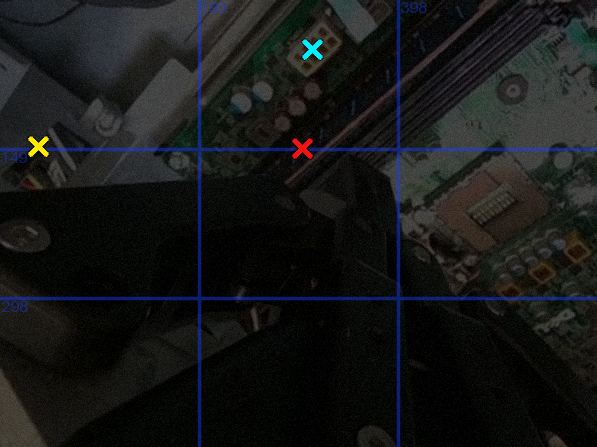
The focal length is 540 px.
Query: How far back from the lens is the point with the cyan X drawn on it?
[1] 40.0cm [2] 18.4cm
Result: 2
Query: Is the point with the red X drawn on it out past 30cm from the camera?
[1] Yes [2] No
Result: 2
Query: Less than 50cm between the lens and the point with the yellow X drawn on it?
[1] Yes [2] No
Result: 1
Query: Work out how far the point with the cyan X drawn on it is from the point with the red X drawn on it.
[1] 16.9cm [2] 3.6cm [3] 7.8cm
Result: 2
